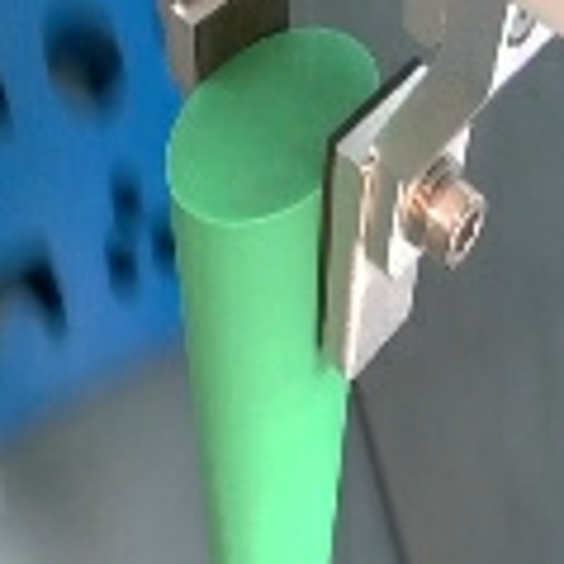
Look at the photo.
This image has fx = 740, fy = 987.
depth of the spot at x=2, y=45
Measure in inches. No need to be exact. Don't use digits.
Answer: fifteen inches
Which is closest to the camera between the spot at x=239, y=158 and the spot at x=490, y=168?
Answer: the spot at x=239, y=158
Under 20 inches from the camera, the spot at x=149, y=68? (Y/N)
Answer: Y
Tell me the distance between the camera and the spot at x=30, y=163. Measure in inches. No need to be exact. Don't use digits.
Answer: fifteen inches
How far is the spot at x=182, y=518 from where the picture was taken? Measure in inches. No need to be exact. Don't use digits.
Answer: seventeen inches
